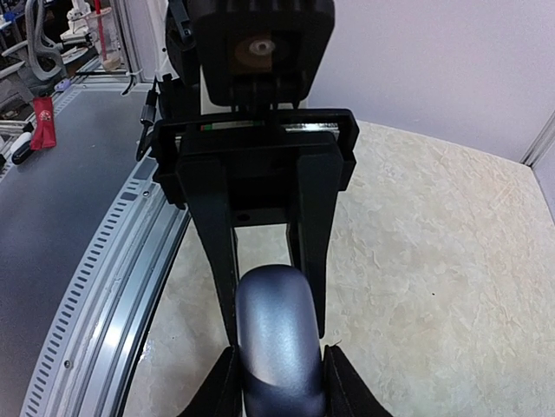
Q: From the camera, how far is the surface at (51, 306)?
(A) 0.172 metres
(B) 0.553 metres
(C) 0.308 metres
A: (C)
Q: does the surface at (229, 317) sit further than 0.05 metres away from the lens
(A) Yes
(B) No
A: (A)
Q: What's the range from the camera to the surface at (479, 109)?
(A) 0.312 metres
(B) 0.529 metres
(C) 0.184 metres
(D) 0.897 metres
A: (B)
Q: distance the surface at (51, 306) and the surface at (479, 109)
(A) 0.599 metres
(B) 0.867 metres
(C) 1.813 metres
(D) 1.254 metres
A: (B)
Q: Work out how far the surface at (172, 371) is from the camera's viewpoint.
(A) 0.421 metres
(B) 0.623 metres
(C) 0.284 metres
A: (C)
